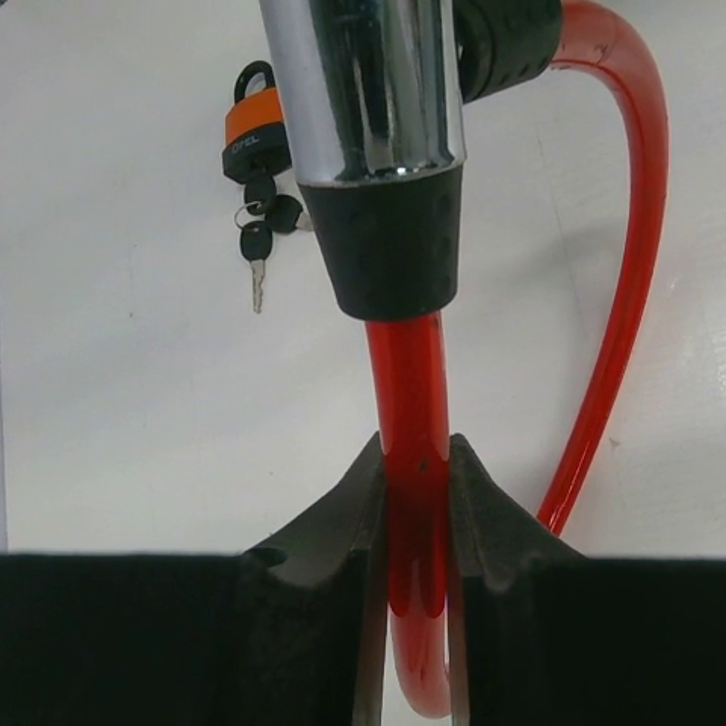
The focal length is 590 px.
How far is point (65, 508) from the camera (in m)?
0.42
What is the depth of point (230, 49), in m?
0.38
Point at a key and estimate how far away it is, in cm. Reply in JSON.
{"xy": [256, 235], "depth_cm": 34.5}
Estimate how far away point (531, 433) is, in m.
0.26
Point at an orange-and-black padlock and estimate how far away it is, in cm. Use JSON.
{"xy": [256, 152], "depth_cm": 33.0}
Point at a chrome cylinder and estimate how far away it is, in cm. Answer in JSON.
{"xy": [366, 79], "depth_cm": 6.9}
